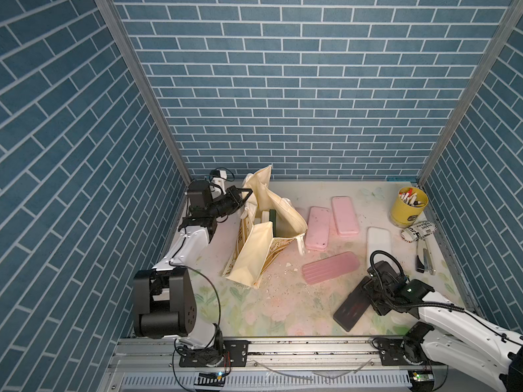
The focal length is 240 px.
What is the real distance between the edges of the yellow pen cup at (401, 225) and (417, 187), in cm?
17.1
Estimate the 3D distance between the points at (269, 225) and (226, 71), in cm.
57.2
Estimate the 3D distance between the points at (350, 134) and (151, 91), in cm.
80.0
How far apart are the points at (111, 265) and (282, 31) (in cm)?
89.8
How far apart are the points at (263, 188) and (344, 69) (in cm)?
51.0
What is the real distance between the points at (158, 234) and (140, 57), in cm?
64.4
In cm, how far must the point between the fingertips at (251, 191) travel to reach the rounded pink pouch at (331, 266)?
42.4
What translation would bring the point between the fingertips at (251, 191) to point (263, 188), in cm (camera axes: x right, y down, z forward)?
4.2, -0.8, -1.0
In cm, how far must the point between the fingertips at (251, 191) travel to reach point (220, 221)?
15.3
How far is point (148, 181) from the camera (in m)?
0.940
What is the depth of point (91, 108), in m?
0.669
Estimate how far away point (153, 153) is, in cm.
97.8
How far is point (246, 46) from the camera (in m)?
0.801
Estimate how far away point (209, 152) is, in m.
1.139
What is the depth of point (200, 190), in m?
0.653
